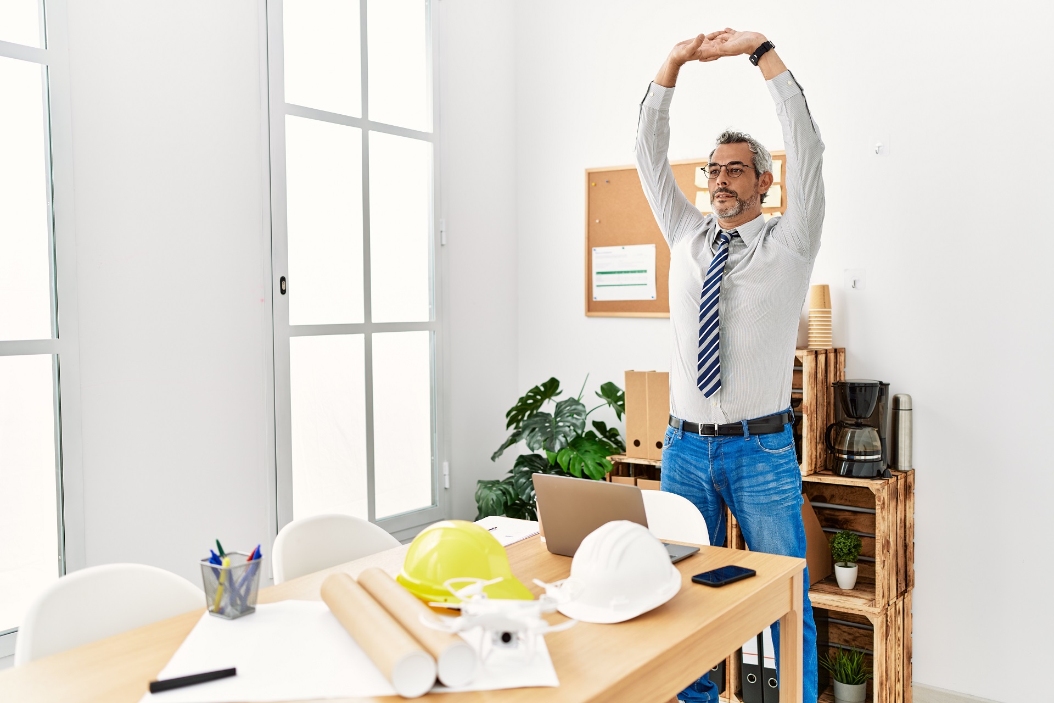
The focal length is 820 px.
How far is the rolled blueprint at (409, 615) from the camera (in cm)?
115.5
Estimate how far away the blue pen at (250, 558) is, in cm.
144.0
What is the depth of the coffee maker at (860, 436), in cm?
279.7
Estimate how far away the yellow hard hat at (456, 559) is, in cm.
142.4
